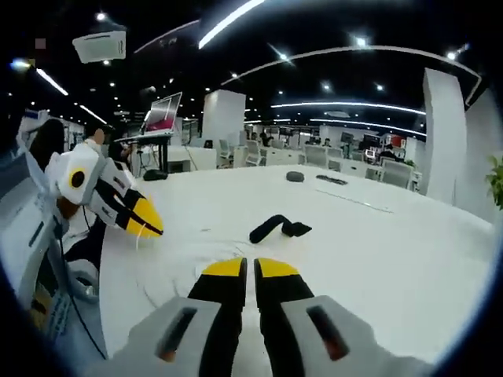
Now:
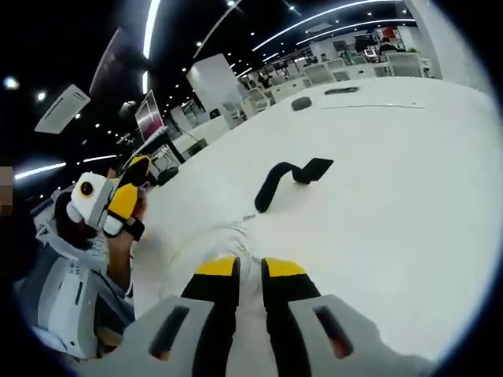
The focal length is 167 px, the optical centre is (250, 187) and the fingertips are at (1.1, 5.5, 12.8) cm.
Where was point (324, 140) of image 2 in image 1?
[308, 213]
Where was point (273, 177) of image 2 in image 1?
[270, 223]
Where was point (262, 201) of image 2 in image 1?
[256, 235]
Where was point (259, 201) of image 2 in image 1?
[254, 235]
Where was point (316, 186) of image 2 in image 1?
[297, 241]
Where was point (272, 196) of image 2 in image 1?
[265, 235]
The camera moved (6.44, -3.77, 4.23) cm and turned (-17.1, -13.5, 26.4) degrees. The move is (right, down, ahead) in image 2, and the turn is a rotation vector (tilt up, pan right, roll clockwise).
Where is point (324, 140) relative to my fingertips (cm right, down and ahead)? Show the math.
Same point in image 1: (308, 213)
Lens distortion: too large to triangulate
Estimated depth ≈ 25.6 cm
Right of the camera ≈ 12.6 cm
Down from the camera ≈ -7.9 cm
Offset = (right, down, depth) − fingertips = (12.6, -7.9, 25.6) − (1.1, 5.5, 12.8) = (11.5, -13.4, 12.8) cm
Between the fingers? no
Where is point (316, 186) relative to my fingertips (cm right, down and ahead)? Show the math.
Same point in image 1: (297, 241)
Lens distortion: too large to triangulate
Estimated depth ≈ 17.9 cm
Right of the camera ≈ 7.5 cm
Down from the camera ≈ -0.1 cm
Offset = (right, down, depth) − fingertips = (7.5, -0.1, 17.9) − (1.1, 5.5, 12.8) = (6.4, -5.6, 5.1) cm
Between the fingers? no
